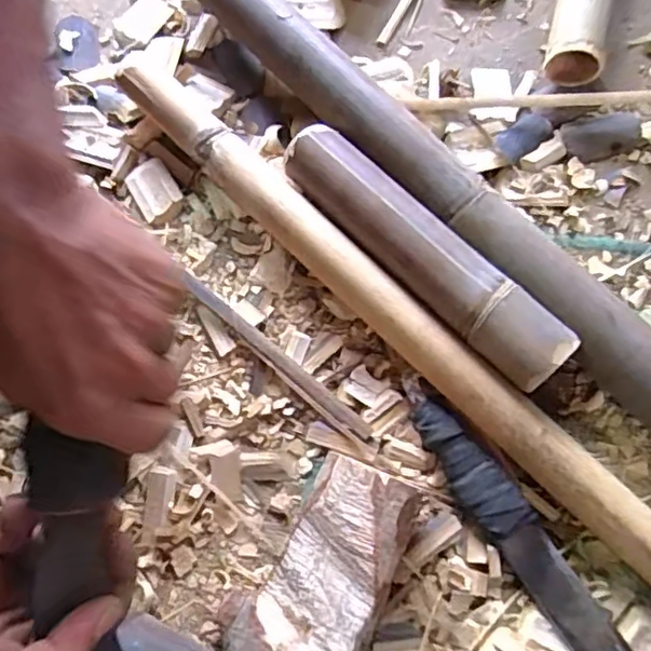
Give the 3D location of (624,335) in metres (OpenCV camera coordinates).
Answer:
(0.211, 0.004, 0.458)

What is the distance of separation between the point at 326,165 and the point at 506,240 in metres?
0.149

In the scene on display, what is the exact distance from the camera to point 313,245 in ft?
1.641

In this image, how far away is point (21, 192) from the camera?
0.240m

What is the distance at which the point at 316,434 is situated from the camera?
1.602 ft

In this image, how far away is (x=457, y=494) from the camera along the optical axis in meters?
0.474

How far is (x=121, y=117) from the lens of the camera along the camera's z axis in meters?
0.585

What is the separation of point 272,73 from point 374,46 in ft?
0.351

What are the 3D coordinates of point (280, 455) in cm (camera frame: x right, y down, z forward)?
(-3.3, 9.3, 49.1)

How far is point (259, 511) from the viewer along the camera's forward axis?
48.3cm

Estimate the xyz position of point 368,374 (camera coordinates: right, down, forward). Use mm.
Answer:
(33, 34, 506)

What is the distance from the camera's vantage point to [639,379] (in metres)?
0.455

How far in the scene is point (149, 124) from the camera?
22.26 inches

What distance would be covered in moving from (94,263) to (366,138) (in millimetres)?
316

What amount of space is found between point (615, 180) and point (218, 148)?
0.343 m

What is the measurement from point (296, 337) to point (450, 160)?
185 mm

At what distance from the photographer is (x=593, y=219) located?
549 mm

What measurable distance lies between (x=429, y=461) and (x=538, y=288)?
15.0 cm
